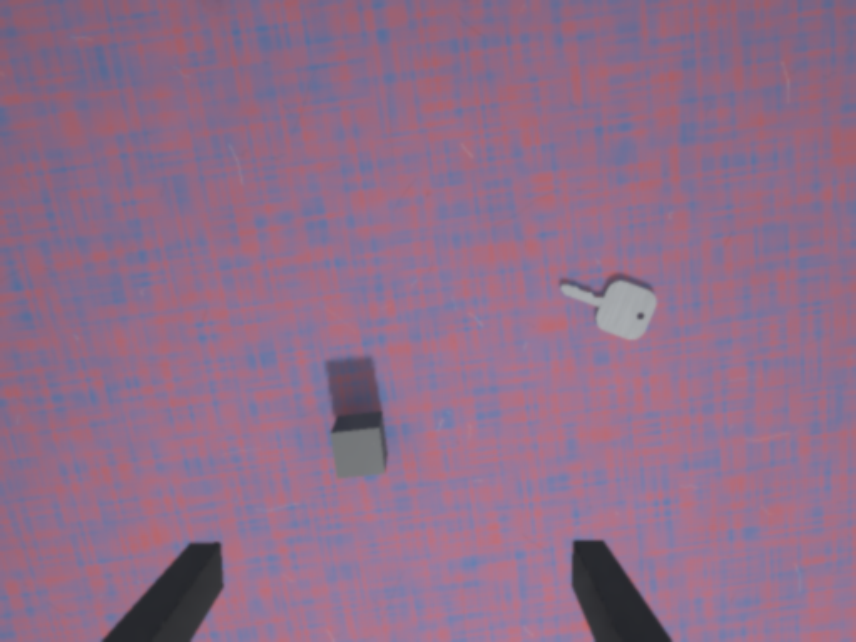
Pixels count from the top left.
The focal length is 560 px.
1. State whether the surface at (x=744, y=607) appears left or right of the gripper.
right
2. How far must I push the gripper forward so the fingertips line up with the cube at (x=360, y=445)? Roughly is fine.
13 centimeters
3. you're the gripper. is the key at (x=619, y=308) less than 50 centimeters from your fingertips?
yes
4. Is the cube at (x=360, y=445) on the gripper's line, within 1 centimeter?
no
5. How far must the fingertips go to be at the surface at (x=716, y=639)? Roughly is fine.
28 centimeters
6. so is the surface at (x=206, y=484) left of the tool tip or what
yes
